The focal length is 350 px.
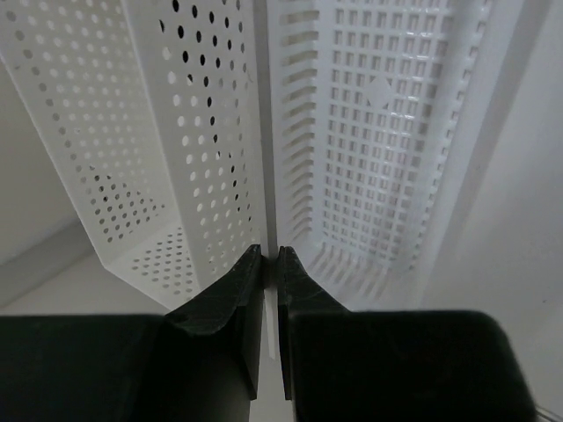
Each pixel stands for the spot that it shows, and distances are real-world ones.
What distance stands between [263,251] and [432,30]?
0.401 ft

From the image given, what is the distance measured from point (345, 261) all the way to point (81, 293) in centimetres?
41.4

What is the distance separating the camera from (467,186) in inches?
7.05

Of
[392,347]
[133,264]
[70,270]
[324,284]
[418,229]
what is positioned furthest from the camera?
[70,270]

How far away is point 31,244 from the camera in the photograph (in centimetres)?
46.2

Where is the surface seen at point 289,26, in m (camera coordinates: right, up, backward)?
(0.003, 0.092, -0.166)

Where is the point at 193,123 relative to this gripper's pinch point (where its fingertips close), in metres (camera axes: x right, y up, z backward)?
(-0.034, 0.057, -0.001)

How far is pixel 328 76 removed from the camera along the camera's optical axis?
18.8 cm

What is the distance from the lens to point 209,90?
0.152m

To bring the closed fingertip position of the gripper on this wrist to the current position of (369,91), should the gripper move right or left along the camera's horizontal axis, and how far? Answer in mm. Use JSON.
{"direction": "right", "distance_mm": 51}

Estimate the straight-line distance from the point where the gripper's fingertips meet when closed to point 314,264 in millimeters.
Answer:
110

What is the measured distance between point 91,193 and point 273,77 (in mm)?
167

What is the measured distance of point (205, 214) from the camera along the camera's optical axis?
0.179 meters

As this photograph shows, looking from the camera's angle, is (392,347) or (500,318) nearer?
(392,347)

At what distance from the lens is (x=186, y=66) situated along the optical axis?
0.449 feet

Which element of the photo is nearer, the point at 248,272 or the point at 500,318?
the point at 248,272

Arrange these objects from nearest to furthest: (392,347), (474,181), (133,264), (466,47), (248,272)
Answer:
(392,347), (248,272), (466,47), (474,181), (133,264)

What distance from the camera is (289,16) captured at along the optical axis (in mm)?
165

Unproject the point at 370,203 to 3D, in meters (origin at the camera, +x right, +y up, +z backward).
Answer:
(0.054, 0.008, -0.215)

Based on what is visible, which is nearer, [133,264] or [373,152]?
[373,152]

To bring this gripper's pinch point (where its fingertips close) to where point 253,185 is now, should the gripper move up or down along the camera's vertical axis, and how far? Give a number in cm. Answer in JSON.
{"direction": "up", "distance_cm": 3.5}

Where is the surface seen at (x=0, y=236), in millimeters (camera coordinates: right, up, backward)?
(-354, -25, -425)

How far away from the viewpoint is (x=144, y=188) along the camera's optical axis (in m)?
0.286

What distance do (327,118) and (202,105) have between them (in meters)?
0.080

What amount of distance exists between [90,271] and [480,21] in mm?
560

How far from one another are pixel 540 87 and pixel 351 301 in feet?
0.508

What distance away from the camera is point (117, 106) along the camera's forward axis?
9.71 inches
